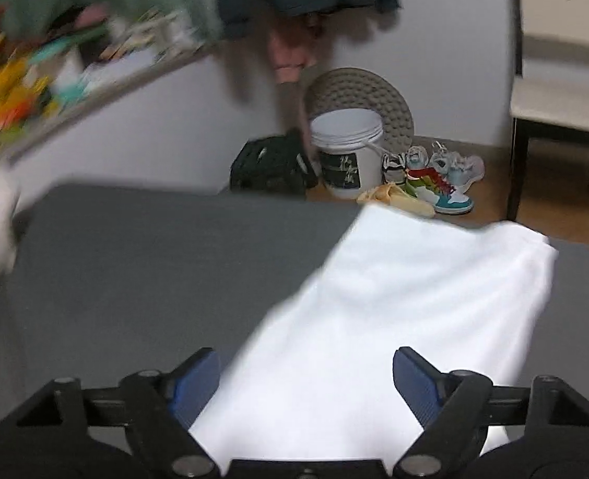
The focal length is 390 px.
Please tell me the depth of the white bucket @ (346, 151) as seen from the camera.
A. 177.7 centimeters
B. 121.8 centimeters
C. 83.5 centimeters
B
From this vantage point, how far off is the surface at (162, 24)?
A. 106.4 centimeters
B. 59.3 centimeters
A
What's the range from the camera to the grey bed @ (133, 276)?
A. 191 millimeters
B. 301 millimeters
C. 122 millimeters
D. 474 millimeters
D
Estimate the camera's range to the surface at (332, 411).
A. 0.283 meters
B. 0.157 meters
A
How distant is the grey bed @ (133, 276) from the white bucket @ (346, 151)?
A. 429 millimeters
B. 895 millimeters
B
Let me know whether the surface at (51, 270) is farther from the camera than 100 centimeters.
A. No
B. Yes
A
